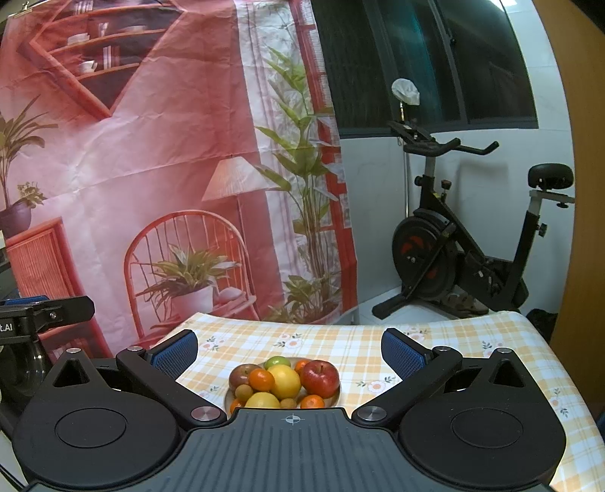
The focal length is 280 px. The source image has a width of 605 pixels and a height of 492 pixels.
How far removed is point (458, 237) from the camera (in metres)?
1.148

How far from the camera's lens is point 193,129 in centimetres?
74.4

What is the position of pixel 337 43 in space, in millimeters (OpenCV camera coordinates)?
(308, -1418, 1384)

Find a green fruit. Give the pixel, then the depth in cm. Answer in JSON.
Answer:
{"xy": [277, 362], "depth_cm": 48.1}

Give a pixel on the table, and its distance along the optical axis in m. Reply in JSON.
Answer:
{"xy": [473, 341], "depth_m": 0.467}

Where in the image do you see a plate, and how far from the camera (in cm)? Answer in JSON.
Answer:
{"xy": [337, 396], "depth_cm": 40.5}

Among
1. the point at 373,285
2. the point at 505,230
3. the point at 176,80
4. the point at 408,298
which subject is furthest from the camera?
the point at 373,285

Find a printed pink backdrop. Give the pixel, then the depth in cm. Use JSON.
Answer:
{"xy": [151, 151], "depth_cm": 68.8}

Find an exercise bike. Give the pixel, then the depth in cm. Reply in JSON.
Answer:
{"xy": [473, 242], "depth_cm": 107.0}

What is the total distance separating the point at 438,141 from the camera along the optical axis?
132.6cm

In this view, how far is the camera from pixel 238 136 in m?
0.831

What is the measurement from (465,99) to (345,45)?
0.835 m

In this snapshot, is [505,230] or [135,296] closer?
[135,296]

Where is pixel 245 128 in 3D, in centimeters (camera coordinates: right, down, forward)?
(-14.4, -44.2, 83.9)

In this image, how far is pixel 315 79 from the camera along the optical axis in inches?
37.35

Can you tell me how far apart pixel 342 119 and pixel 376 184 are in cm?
44.8

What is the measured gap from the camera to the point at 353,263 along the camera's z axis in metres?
1.210

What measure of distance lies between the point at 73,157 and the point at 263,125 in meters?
0.616

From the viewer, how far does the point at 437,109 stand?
1.411 metres

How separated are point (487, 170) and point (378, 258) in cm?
84.4

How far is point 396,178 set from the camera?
1.601 metres

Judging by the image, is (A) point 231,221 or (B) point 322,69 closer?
(A) point 231,221
